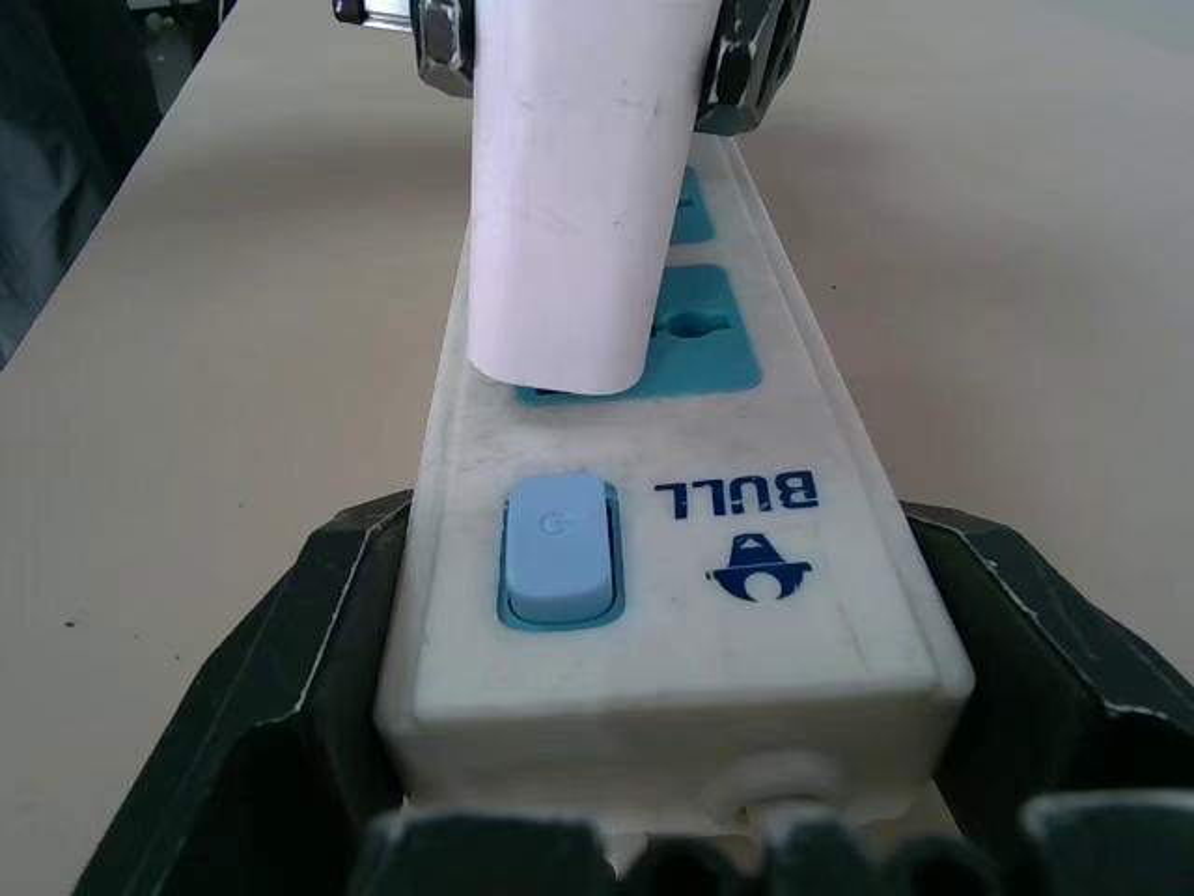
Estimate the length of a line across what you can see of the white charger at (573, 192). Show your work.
True span: about 2.4 cm
Endpoints: (470, 188), (678, 198)
Span in the image = sqrt((678 - 470)^2 + (198 - 188)^2) = 208 px
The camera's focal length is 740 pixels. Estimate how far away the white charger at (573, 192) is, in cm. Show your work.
Depth = focal length * true span / span in the image = 740 * 2.4 / 208 = 8.5 cm
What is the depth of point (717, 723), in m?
0.067
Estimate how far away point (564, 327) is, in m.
0.087
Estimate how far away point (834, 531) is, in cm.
7.8
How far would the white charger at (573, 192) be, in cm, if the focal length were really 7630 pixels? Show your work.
Depth = focal length * true span / span in the image = 7630 * 2.4 / 208 = 88.0 cm
